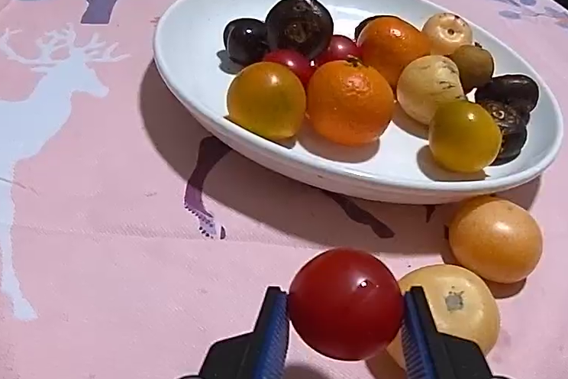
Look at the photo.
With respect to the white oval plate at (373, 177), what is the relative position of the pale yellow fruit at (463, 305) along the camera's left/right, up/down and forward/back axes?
right: 1.1 inches; down: 1.7 inches; back: 1.3 inches
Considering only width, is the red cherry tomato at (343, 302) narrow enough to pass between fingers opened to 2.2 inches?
yep
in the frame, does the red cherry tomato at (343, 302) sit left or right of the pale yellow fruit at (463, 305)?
left
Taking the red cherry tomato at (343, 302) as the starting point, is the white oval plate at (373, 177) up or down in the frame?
up
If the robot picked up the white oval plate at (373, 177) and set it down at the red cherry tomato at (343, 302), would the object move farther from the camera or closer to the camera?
closer
